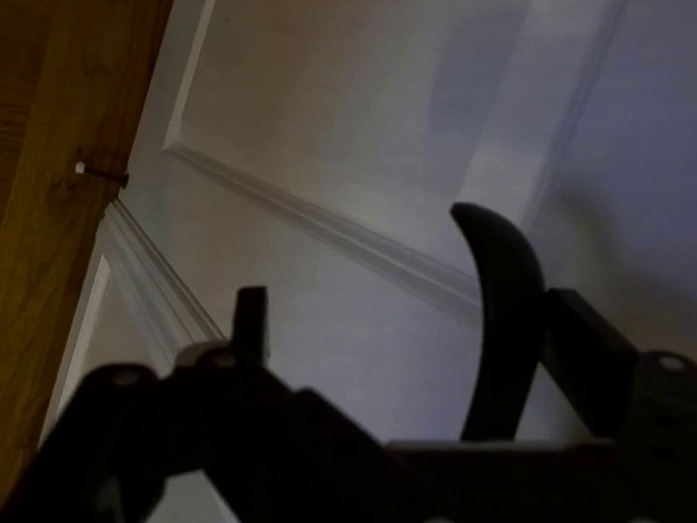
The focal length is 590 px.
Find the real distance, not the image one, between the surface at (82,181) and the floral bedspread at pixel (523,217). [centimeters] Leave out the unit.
Not in the image
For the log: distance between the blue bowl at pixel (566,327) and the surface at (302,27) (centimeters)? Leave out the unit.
Not in this picture
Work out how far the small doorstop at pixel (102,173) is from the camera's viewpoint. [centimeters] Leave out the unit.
89.5
